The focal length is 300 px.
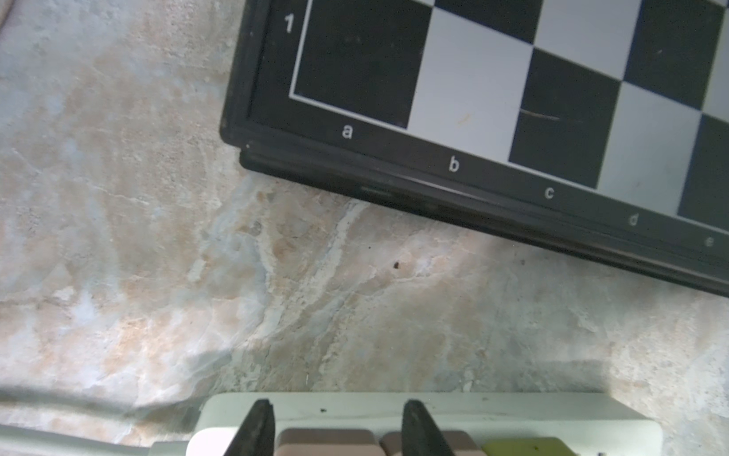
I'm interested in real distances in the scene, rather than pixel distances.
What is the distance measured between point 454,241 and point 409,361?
0.193 ft

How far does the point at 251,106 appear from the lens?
0.089m

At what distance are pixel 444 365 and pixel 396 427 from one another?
1.74 inches

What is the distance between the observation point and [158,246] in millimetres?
118

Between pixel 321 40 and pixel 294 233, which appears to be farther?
pixel 294 233

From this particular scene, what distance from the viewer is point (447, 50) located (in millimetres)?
104

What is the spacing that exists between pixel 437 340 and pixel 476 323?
2.2 cm

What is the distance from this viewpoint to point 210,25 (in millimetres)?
122

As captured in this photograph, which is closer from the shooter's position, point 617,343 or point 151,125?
point 151,125

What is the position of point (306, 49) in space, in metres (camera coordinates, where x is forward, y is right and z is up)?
(0.092, -0.018, 0.051)

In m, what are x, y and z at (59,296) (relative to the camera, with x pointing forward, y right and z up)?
(0.109, -0.125, -0.026)

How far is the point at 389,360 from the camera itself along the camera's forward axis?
0.143 m

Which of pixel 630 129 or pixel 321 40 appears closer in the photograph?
pixel 321 40

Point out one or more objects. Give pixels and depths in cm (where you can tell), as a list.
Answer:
- white plastic power strip (482, 406)
- black-and-white chessboard (513, 68): 11.1 cm

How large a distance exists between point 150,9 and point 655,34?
0.627ft

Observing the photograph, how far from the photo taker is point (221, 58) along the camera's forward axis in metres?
0.123

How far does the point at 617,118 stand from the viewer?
122 mm

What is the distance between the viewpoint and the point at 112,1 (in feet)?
0.369
